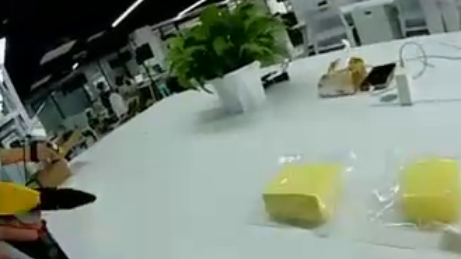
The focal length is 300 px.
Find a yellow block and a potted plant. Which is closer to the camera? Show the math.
Yellow block: pixel (301, 195), depth: about 34.0 cm
Potted plant: pixel (220, 52), depth: about 72.2 cm
Comparison: 34.0 < 72.2
Closer: yellow block
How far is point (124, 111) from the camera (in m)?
5.707
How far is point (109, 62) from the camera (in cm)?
555.5
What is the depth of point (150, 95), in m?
5.756
